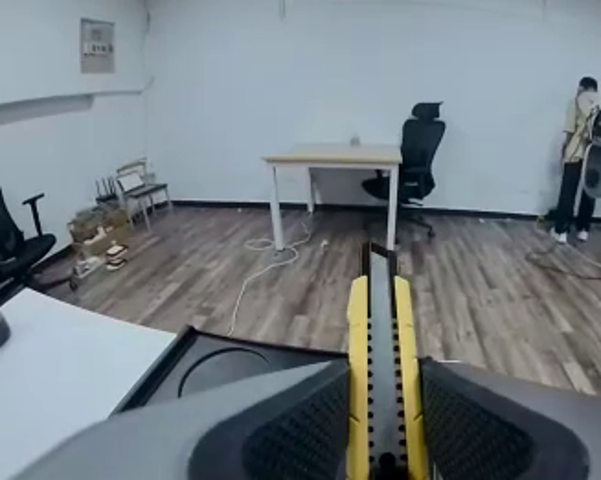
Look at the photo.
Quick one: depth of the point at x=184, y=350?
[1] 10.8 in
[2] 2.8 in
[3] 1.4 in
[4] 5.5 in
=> [1]
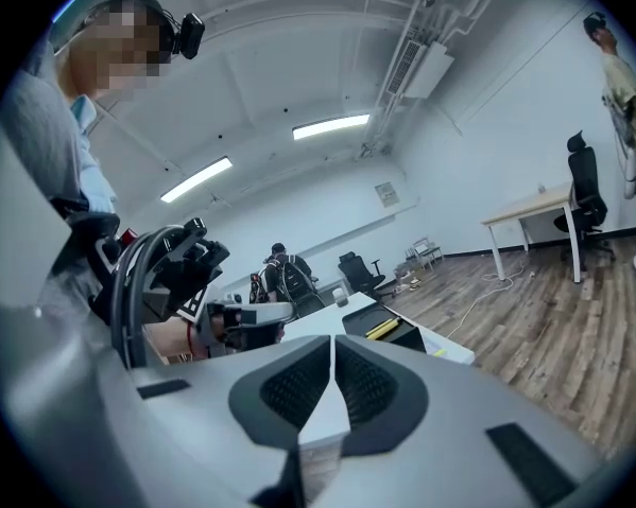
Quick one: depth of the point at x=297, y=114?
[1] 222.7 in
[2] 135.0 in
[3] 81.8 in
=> [3]
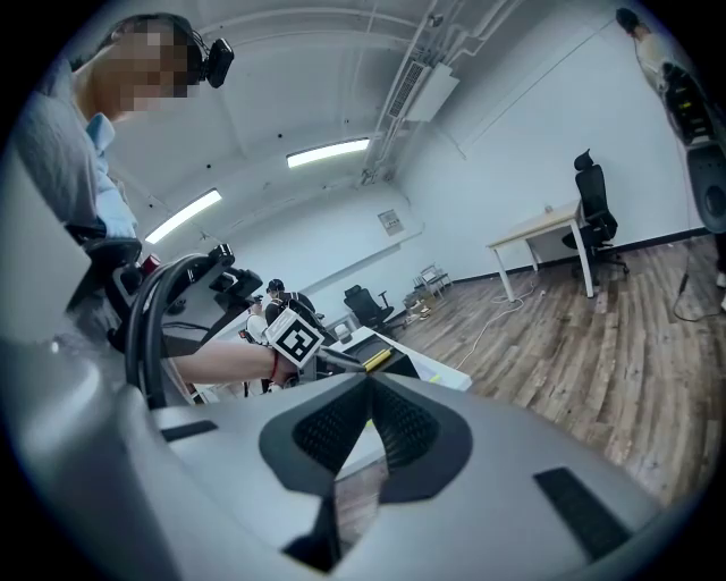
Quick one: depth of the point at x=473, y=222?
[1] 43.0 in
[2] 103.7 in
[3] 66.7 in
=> [2]
